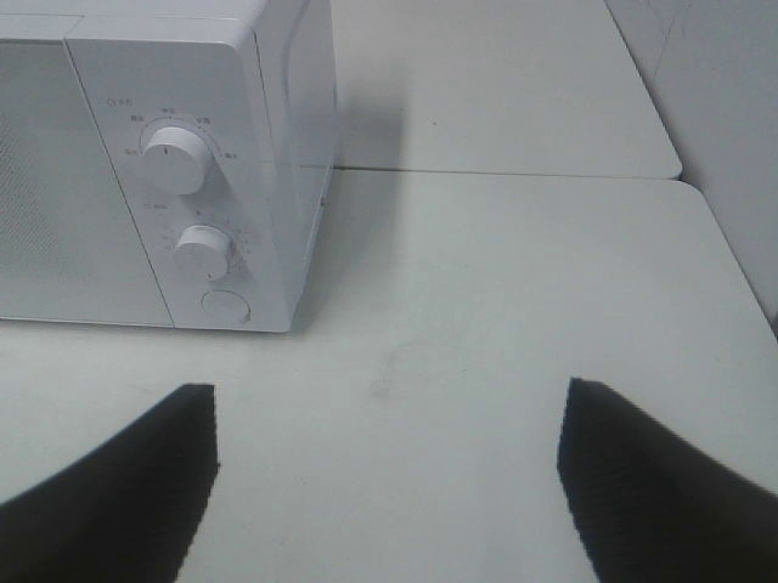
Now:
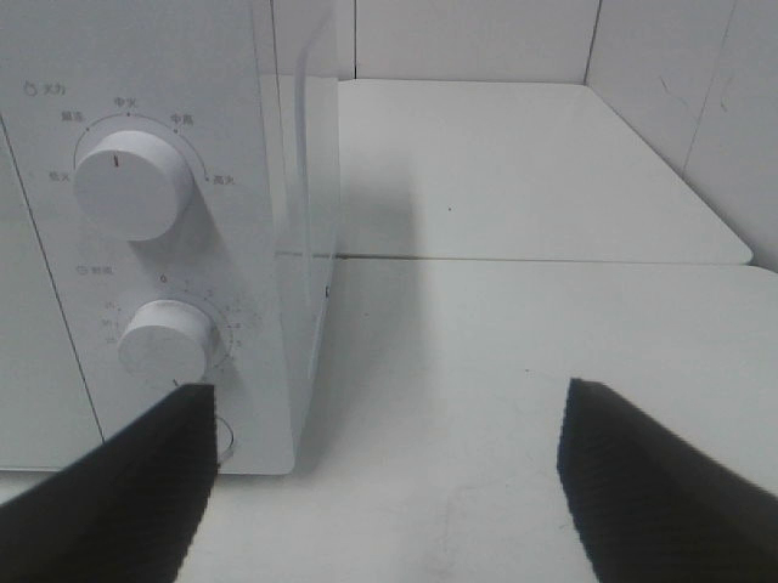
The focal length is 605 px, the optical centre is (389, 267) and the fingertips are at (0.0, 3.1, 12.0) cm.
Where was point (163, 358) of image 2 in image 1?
[201, 262]
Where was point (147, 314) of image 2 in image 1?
[190, 234]
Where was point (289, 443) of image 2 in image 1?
[286, 314]
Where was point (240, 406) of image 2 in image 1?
[252, 289]
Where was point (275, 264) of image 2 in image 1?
[267, 204]
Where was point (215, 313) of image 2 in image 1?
[232, 233]
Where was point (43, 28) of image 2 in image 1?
[116, 67]
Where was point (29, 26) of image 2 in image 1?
[108, 66]
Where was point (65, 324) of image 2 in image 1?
[138, 236]
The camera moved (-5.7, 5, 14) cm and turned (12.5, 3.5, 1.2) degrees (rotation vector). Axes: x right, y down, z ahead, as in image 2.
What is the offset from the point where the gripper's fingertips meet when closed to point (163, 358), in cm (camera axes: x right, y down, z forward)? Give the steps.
Match in image 1: (201, 262)
Lens distortion: small
Corrected for the turn = (201, 262) rotated by (-12.5, -3.5, -1.2) degrees = (156, 402)
Parallax in y = 402 − 358 = 44 px
Pixels from centre = 402 − 267 = 135 px
Depth = (focal length × move down − pixels from centre × move ahead) / parallax = (605 × 5 − 135 × 14) / 44 = (3025 − 1890) / 44 = 1135 / 44 = 25.8 cm
Right of the camera = (x − centre x) × depth / focal length = (163 − 389) × 25.8 / 605 = -9.6 cm
Down from the camera = (y − centre y) × depth / focal length = (358 − 267) × 25.8 / 605 = 3.9 cm
Offset = (right, down, depth) − fingertips = (-9.6, 3.9, 25.8) − (0.0, 3.1, 12.0) = (-9.6, 0.8, 13.8) cm
Between the fingers? no
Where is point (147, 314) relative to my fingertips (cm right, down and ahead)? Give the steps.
Match in image 1: (190, 234)
Lens distortion: small
Corrected for the turn = (190, 234) rotated by (-12.5, -3.5, -1.2) degrees = (146, 372)
Parallax in y = 372 − 314 = 58 px
Pixels from centre = 372 − 267 = 105 px
Depth = (focal length × move down − pixels from centre × move ahead) / parallax = (605 × 5 − 105 × 14) / 58 = (3025 − 1470) / 58 = 1555 / 58 = 26.8 cm
Right of the camera = (x − centre x) × depth / focal length = (147 − 389) × 26.8 / 605 = -10.7 cm
Down from the camera = (y − centre y) × depth / focal length = (314 − 267) × 26.8 / 605 = 2.1 cm
Offset = (right, down, depth) − fingertips = (-10.7, 2.1, 26.8) − (0.0, 3.1, 12.0) = (-10.7, -1.0, 14.8) cm
Between the fingers? no
